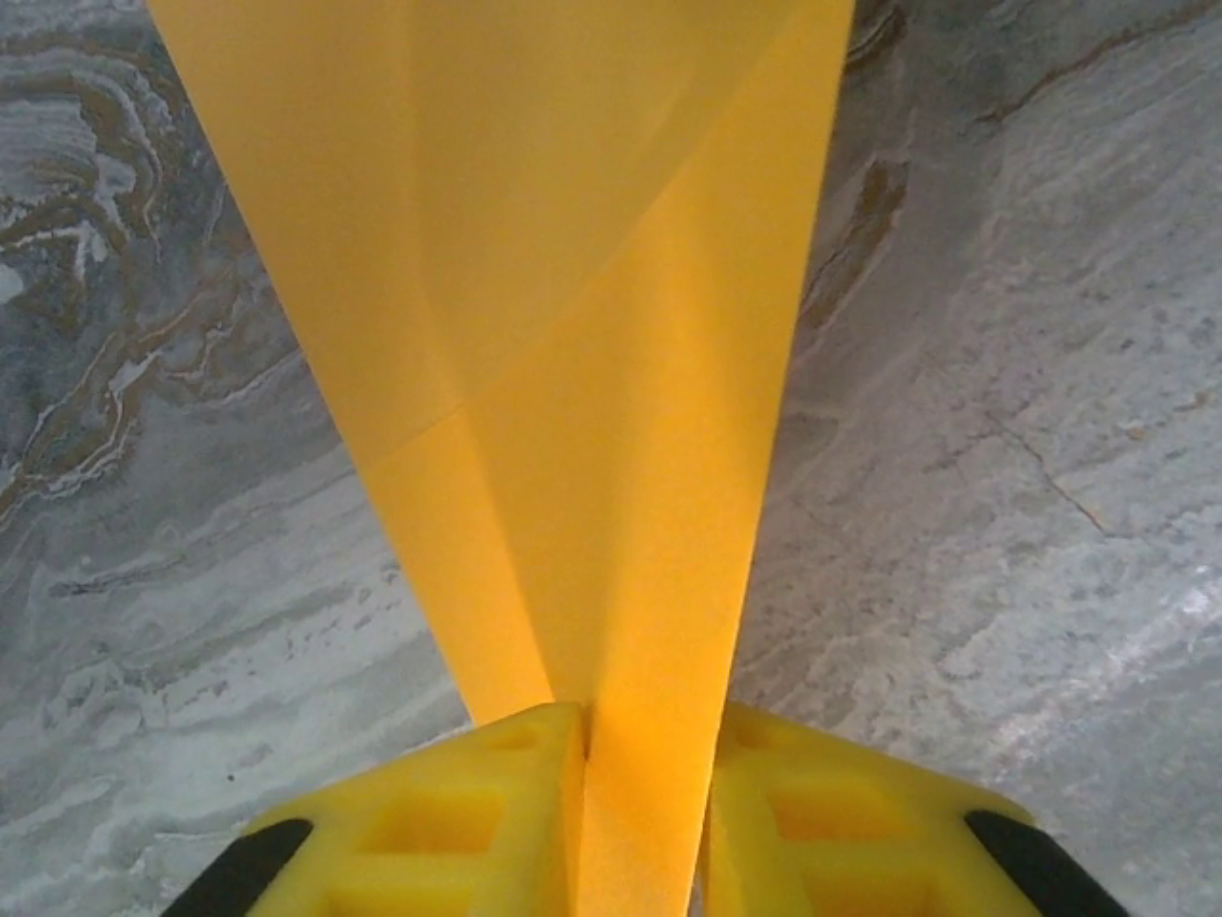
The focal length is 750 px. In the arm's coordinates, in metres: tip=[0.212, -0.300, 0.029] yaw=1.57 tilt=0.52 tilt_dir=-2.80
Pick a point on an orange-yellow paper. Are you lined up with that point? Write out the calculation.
Orange-yellow paper: at (527, 211)
Going straight down, the gripper lands at: (635, 733)
Gap right in the image ≈ -0.017 m
Gap up in the image ≈ 0.072 m
Image right, in the arm's axes = (cos(yaw), sin(yaw)) = (cos(1.57), sin(1.57)) = (0.001, 1.000)
Image up, in the arm's axes = (-sin(yaw), cos(yaw)) = (-1.000, 0.001)
Move = gap right × image right + gap up × image up = -0.017 × (0.001, 1.000) + 0.072 × (-1.000, 0.001) = (-0.072, -0.017) m
New position = tip + move = (0.212, -0.300) + (-0.072, -0.017) = (0.140, -0.317) m
Length of the move = √((-0.072)² + (-0.017)²) = 0.074 m
Lined up (within 0.02 m)? 0.074 ≥ 0.02, so no
